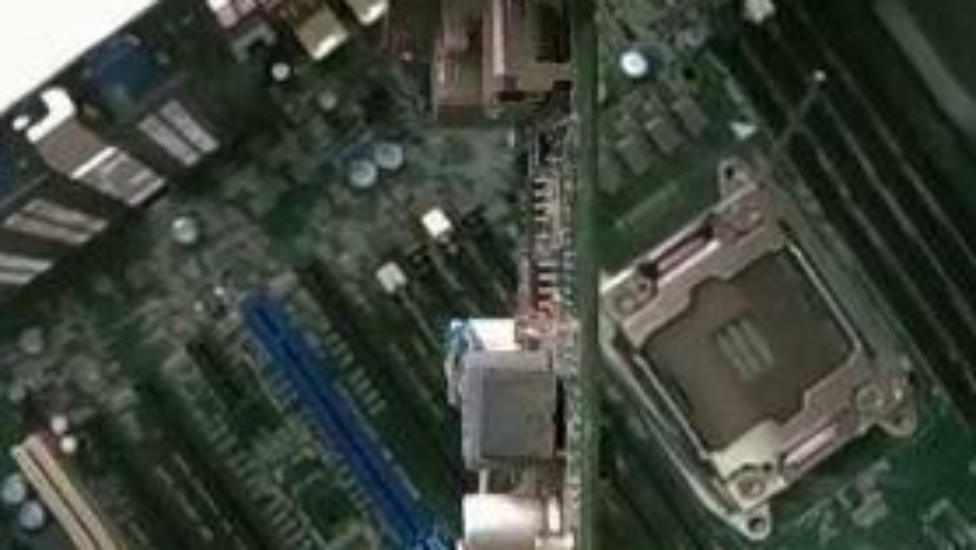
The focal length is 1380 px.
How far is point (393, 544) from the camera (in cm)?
43.0
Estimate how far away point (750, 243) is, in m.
0.421
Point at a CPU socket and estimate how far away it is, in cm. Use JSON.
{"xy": [746, 338], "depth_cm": 42.5}
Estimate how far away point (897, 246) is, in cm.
42.5
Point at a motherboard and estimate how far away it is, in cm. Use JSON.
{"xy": [865, 527], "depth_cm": 43.0}
